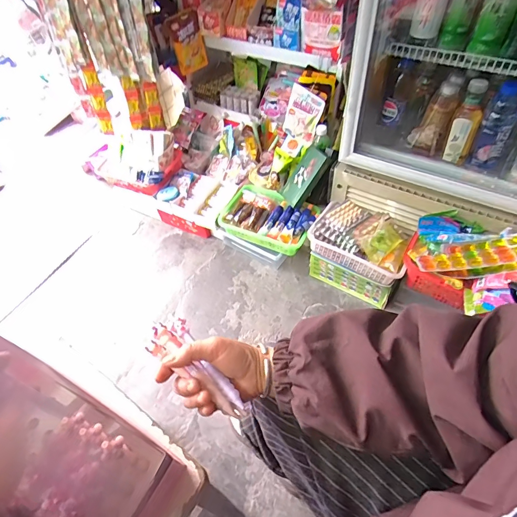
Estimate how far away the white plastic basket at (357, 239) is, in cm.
103.1
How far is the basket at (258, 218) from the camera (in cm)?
114.4
